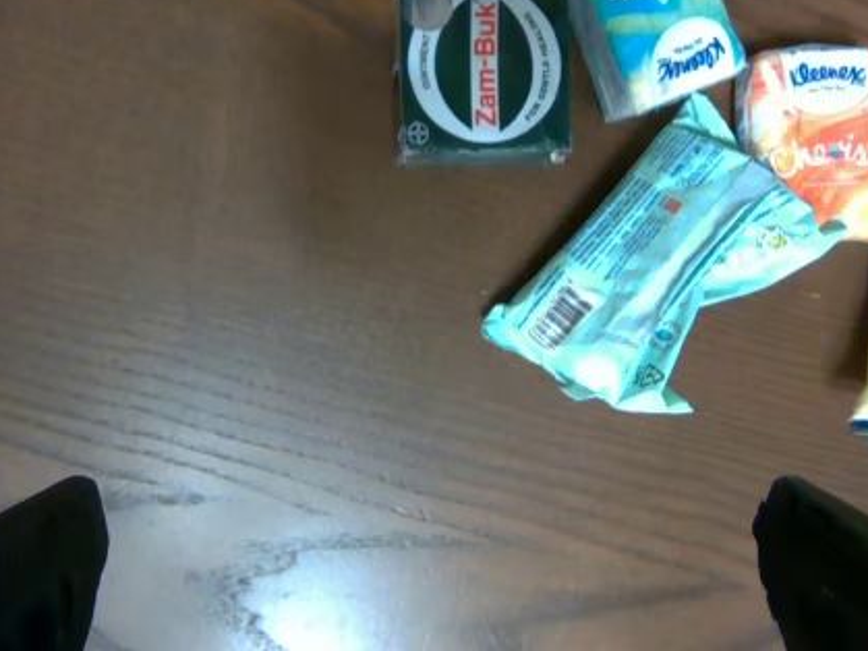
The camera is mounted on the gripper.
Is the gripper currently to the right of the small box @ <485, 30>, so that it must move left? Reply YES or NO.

NO

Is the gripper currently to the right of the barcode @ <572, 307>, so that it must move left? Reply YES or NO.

NO

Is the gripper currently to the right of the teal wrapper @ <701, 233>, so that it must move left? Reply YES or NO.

NO

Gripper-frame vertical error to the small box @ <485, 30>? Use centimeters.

up 4.7

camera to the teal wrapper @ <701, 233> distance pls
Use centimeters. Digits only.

24.1

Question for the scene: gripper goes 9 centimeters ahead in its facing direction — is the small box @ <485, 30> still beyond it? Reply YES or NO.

YES

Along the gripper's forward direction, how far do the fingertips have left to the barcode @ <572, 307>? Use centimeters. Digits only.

14.4

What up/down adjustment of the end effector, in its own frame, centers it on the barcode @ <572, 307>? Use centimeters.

down 4.5

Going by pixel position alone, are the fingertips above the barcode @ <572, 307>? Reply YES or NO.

NO

